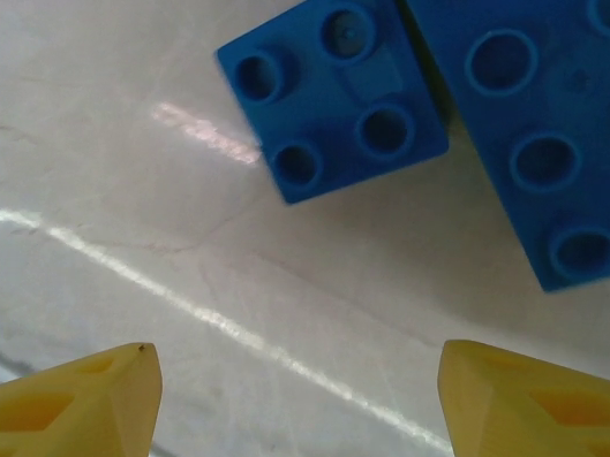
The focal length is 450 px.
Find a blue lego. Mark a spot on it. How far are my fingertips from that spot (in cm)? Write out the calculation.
Where the fingertips would meet: at (298, 365), depth ≈ 9.3 cm
Blue lego: at (328, 84), depth ≈ 7.4 cm
Forward = object depth − fingertip depth = 7.4 − 9.3 = -1.9 cm
Right of the fingertips ≈ 0.5 cm
Down from the fingertips ≈ -5.3 cm
Total distance = √(forward² + right² + down²) = √((-1.9)² + 0.5² + (-5.3)²) = 5.7 cm
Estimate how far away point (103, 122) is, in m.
0.115
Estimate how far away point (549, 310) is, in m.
0.096
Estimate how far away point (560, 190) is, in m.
0.069
